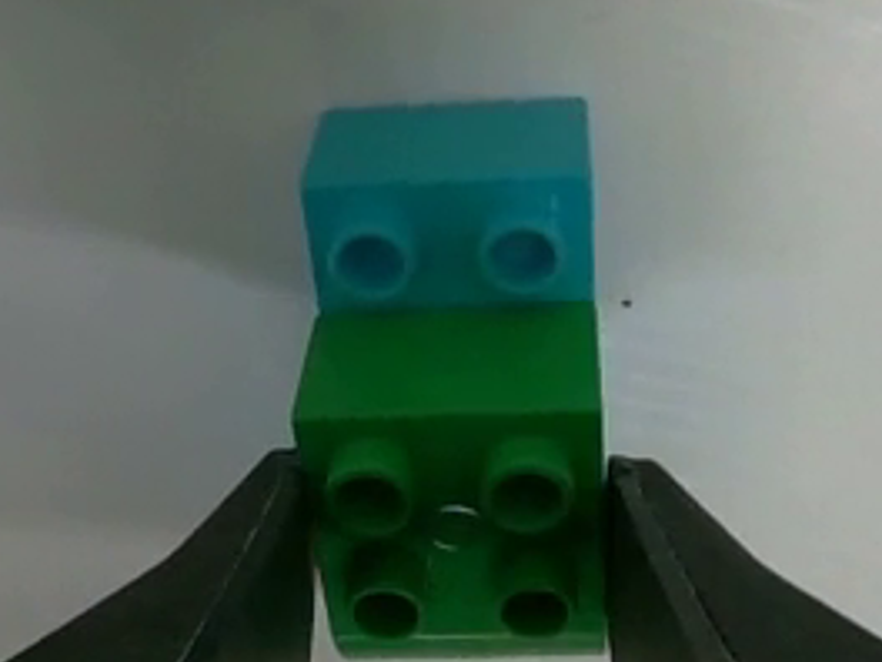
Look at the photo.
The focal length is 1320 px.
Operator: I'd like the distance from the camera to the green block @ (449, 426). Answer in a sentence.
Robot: The distance from the camera to the green block @ (449, 426) is 13.2 cm.
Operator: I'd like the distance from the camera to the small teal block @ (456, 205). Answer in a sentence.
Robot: The distance from the camera to the small teal block @ (456, 205) is 14.0 cm.
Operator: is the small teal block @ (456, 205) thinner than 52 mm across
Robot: Yes
